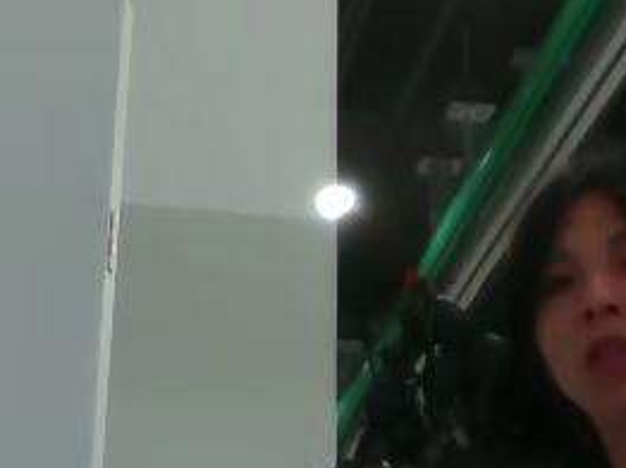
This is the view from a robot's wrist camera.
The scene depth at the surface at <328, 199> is 2.19 metres.
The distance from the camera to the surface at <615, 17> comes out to 4.00 metres.
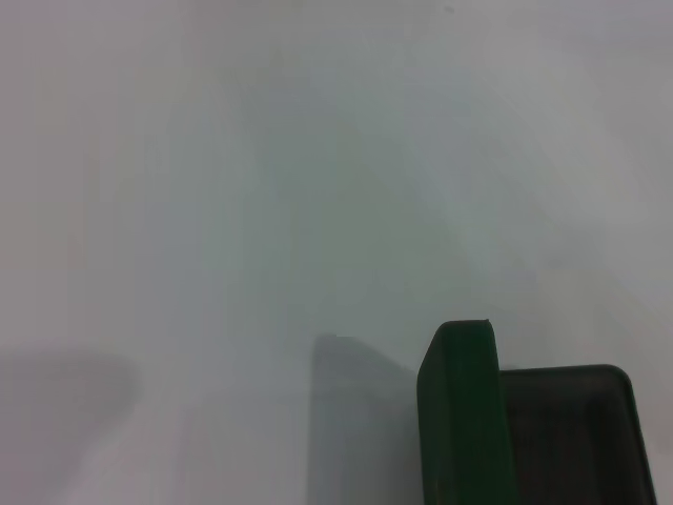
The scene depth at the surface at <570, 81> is 0.40 metres.
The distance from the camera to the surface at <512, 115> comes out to 0.38 metres.
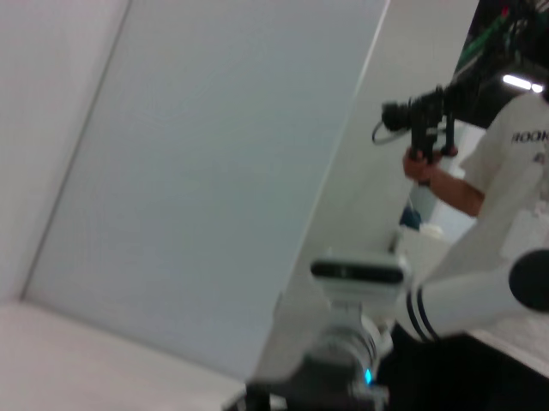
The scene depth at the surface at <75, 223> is 0.85 metres.
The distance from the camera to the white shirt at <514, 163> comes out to 1.08 metres.
